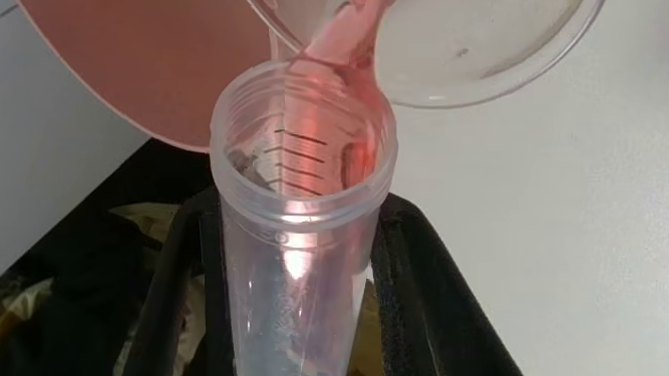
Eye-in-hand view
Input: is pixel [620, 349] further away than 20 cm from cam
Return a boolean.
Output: true
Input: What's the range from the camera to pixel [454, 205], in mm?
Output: 323 mm from the camera.
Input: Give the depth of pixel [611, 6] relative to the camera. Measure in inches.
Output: Looks like 8.6 in.
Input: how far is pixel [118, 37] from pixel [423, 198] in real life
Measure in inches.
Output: Straight line: 6.5 in.
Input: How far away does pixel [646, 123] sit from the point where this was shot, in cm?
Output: Its depth is about 23.9 cm.
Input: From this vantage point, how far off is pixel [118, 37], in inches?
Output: It's 11.3 in away.
